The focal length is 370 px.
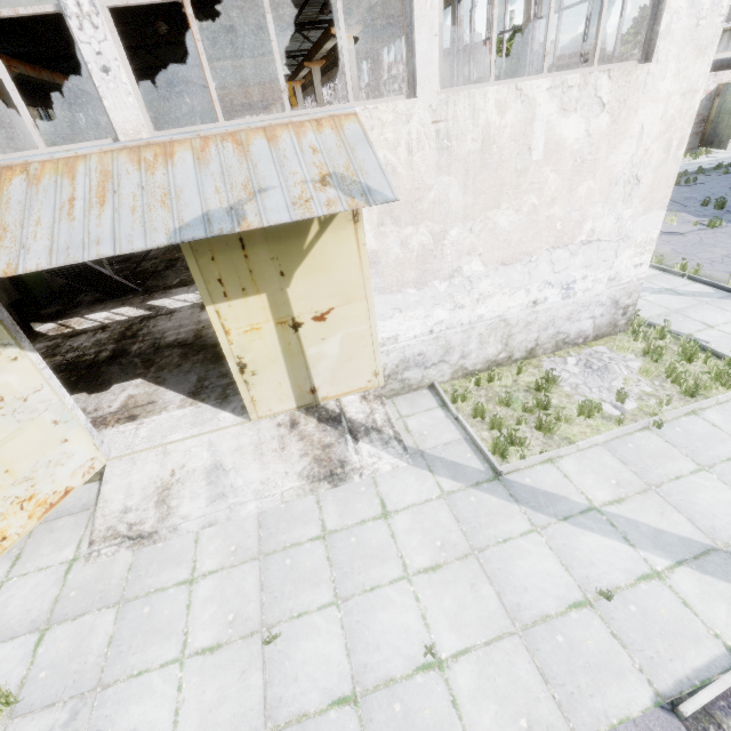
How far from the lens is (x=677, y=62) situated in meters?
6.08

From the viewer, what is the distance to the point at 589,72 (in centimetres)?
579

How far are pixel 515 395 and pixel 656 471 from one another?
2.62 meters

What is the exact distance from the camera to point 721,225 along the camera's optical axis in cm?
1402

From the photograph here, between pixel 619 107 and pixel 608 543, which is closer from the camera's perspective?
pixel 608 543

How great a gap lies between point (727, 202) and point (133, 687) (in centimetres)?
2516

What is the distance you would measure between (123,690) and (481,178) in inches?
345

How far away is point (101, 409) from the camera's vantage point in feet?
28.2

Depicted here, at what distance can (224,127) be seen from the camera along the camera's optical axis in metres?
4.89

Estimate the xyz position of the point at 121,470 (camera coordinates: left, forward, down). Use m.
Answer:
(4.63, 6.94, 1.98)

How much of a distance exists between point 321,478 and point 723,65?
30.4 metres

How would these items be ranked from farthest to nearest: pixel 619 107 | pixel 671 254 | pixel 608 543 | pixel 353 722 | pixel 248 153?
pixel 671 254, pixel 619 107, pixel 608 543, pixel 248 153, pixel 353 722

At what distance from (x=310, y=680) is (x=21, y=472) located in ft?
17.7

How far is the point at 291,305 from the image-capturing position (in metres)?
6.45

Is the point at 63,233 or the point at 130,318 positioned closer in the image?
the point at 63,233

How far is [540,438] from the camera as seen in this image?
22.0 feet

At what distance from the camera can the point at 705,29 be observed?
5922 mm

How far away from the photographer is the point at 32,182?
4.34m

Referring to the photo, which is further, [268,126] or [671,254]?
[671,254]

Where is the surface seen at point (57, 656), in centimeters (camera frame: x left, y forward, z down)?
(401, 477, 379)

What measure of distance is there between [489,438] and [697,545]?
308cm

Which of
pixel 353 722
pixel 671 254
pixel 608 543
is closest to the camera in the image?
pixel 353 722

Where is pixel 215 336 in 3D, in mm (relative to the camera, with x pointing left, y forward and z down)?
(4524, 11008, -877)
